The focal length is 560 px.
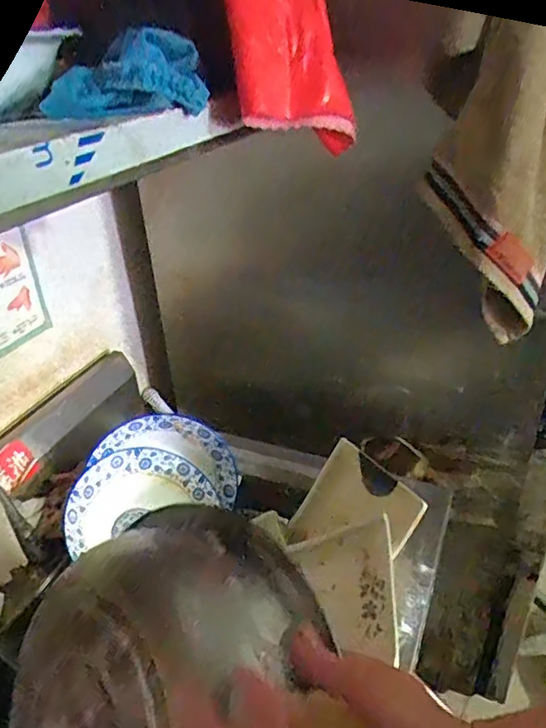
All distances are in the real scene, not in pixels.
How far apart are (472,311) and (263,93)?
0.439 m

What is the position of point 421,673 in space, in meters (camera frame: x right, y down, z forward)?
(0.335, 0.697, 1.272)

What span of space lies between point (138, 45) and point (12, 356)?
0.547 metres

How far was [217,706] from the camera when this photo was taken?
298 mm

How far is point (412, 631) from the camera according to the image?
676 millimetres

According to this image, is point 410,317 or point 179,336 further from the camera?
point 179,336

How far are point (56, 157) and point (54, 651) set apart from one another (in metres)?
0.321

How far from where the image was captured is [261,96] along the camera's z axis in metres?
0.474

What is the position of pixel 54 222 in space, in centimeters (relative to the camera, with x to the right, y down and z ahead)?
(-32.9, -21.3, 85.0)

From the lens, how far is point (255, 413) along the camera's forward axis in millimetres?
1141

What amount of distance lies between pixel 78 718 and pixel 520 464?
0.783 m

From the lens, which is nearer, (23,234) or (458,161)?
(458,161)

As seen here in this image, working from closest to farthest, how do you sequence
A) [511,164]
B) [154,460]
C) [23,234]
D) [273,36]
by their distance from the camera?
1. [273,36]
2. [511,164]
3. [23,234]
4. [154,460]

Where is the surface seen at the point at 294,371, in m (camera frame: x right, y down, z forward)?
(0.040, 0.014, 1.032)

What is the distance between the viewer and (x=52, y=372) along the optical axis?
0.893 meters

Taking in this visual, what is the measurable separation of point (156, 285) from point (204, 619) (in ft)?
2.435

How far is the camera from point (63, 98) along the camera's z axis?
16.90 inches

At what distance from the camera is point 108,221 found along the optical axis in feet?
3.202

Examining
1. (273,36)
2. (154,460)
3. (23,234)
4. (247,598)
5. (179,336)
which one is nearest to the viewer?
(247,598)

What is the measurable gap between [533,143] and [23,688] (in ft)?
2.142

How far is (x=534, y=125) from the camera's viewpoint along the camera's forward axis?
0.528 meters

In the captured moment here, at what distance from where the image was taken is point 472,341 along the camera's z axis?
832 mm
